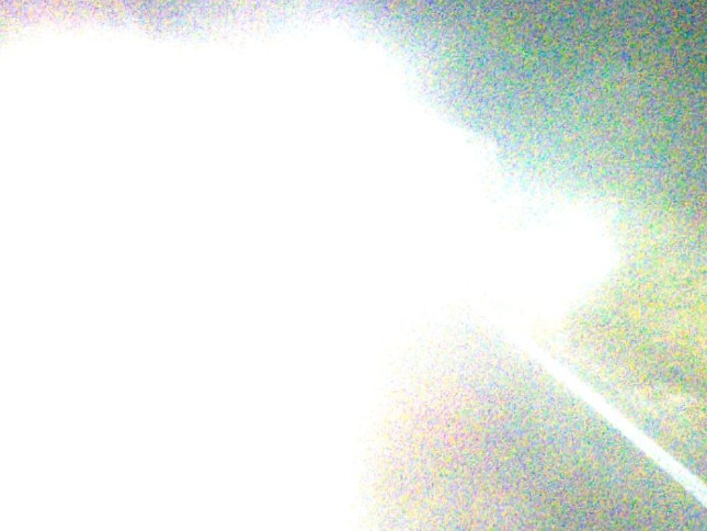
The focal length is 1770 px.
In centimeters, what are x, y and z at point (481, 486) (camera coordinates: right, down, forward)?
(65, 106, 898)

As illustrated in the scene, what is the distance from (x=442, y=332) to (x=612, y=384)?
4.47 metres

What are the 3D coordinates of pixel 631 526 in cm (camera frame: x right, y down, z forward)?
(126, 112, 806)

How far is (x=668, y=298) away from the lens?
20866mm

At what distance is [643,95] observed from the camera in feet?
115

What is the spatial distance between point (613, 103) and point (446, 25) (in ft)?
49.9

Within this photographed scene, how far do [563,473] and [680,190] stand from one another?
18331mm

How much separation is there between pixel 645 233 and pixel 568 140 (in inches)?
676

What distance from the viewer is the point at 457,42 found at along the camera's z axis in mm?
54869

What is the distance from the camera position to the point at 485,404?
40.8 ft

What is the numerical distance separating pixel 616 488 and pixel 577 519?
93 centimetres

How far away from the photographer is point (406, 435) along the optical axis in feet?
36.8

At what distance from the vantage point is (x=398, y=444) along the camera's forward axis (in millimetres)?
10312

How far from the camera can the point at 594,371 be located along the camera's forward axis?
1470 centimetres

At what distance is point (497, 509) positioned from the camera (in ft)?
27.6

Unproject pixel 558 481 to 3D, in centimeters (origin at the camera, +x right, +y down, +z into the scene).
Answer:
(105, 106, 914)

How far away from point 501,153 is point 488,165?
27.5 inches

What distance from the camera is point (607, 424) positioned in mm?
11399
